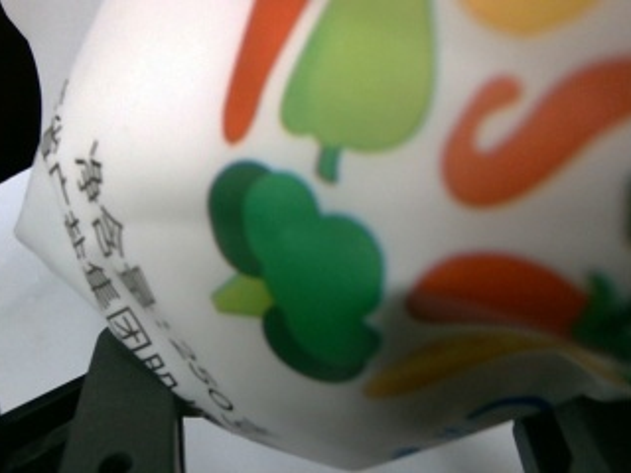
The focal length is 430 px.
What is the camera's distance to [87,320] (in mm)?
192

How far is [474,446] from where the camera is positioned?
0.414ft

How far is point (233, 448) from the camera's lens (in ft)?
0.454

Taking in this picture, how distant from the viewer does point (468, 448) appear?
126 mm

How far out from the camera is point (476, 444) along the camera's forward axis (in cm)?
12.6

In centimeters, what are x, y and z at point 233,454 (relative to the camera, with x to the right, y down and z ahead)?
(-2.7, 7.1, 13.7)

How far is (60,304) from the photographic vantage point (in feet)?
0.668

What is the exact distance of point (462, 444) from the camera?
127mm

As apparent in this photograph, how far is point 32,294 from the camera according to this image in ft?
0.697

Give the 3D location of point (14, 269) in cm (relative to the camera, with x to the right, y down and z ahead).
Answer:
(-16.8, 1.8, 23.1)

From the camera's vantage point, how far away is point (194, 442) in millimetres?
142
